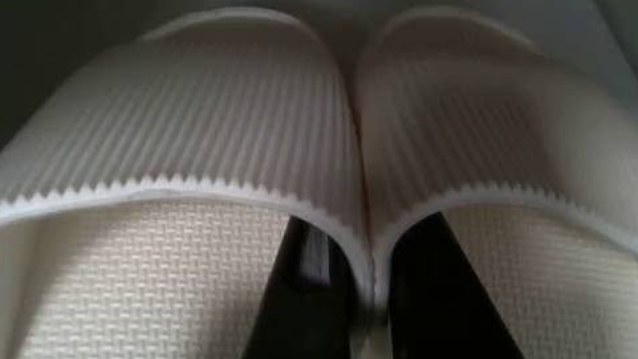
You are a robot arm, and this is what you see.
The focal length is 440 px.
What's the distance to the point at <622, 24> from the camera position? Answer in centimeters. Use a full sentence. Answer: The z-distance from the camera to the point at <622, 24> is 21.6 centimeters.
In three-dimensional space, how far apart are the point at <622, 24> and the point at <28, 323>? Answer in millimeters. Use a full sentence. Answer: The actual distance between the point at <622, 24> and the point at <28, 323> is close to 290 millimeters.
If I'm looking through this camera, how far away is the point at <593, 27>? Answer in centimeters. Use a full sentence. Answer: In this image, the depth of the point at <593, 27> is roughly 24.0 centimeters.
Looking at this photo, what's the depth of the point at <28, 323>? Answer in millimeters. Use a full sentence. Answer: The point at <28, 323> lies at roughly 139 millimeters from the camera.
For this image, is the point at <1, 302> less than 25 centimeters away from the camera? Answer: Yes.
